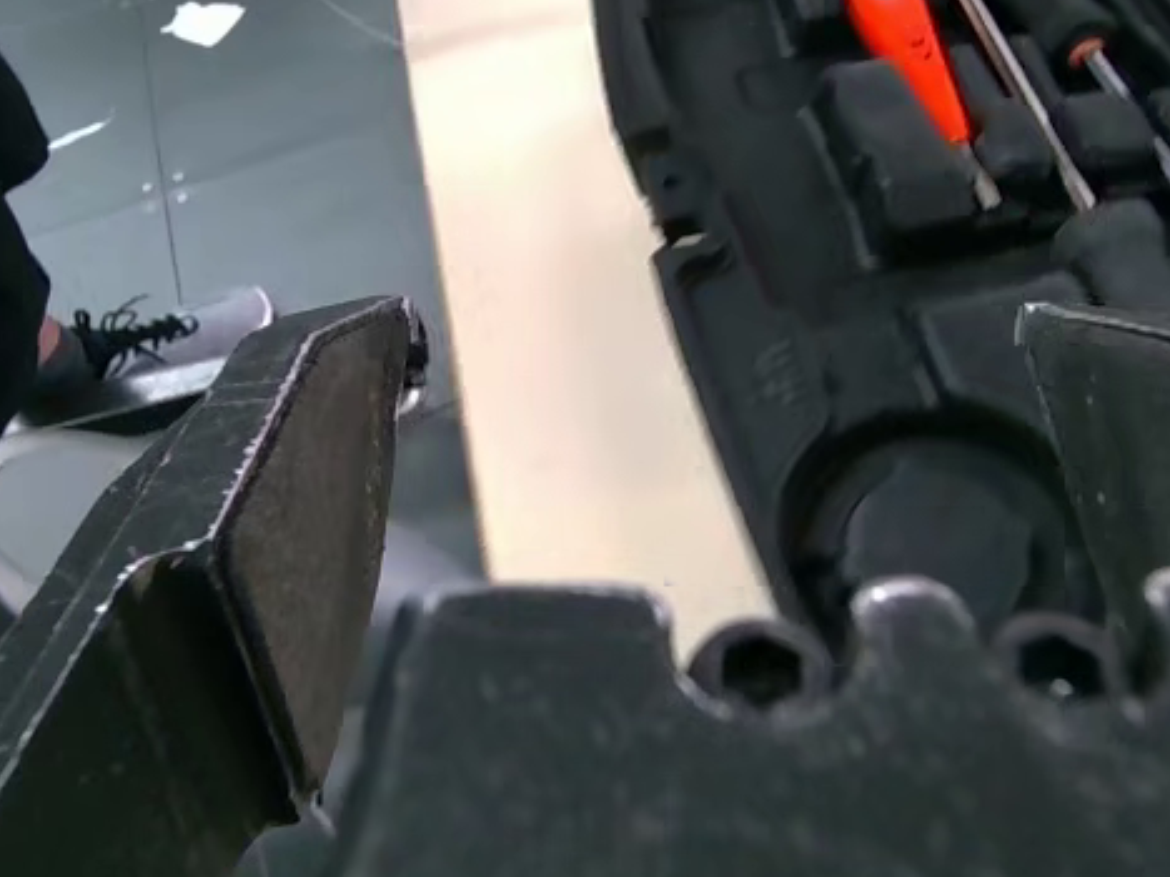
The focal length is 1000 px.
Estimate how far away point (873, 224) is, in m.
0.230
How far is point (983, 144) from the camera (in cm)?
23.1
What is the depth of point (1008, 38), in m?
0.258
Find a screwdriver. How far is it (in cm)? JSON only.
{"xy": [890, 16], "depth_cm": 25.7}
